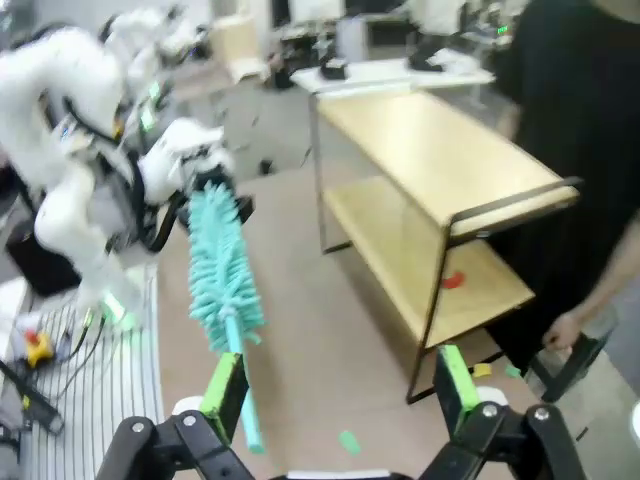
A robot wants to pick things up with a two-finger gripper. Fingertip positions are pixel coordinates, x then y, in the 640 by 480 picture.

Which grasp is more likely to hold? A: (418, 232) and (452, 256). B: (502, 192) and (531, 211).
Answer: B

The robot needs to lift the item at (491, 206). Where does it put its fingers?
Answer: [[509, 193], [528, 209]]

